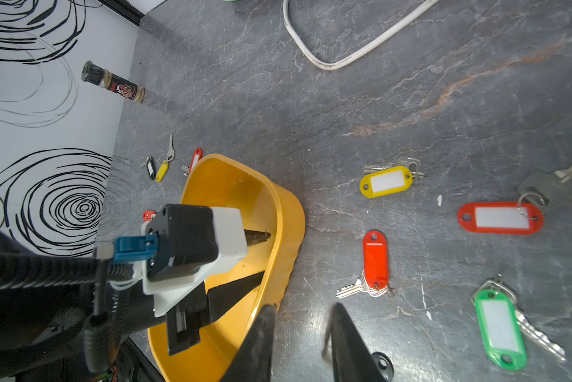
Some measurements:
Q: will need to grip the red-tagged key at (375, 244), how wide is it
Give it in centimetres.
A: 2.1 centimetres
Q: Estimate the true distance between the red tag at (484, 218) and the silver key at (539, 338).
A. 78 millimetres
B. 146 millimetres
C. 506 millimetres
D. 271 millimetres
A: A.
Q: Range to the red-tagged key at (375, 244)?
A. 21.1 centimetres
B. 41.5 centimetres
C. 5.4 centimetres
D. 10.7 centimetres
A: A.
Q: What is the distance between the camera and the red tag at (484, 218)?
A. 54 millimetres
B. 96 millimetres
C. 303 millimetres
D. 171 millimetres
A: D.
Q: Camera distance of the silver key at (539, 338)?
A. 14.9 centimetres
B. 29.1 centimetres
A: A.
